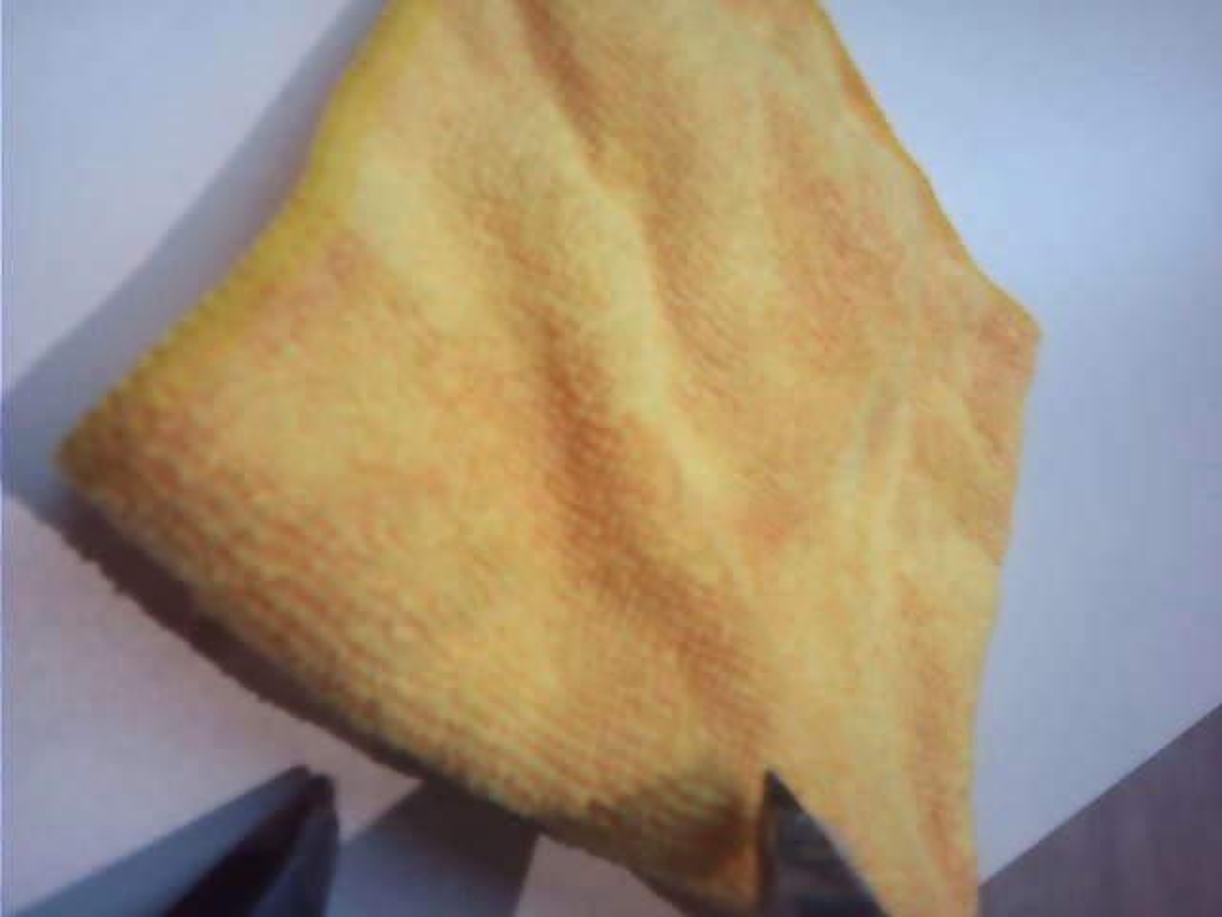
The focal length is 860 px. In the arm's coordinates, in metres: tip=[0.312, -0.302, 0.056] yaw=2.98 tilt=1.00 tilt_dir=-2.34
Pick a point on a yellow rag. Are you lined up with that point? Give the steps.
Yellow rag: at (587, 430)
Spot straight below the gripper: (503, 800)
Error right in the picture ~ 0.006 m
Error up in the picture ~ 0.045 m
Picture right, in the arm's axes = (cos(yaw), sin(yaw)) = (cos(2.98), sin(2.98)) = (-0.987, 0.161)
Picture up, in the arm's axes = (-sin(yaw), cos(yaw)) = (-0.161, -0.987)
Move = error right * picture right + error up * picture up = 0.006 * (-0.987, 0.161) + 0.045 * (-0.161, -0.987) = (-0.013, -0.043) m
Goal = tip + move = (0.312, -0.302) + (-0.013, -0.043) = (0.299, -0.345) m
Distance to move = sqrt((-0.013)**2 + (-0.043)**2) = 0.045 m
Lined up (within 0.02 m)? 0.045 >= 0.02, so no
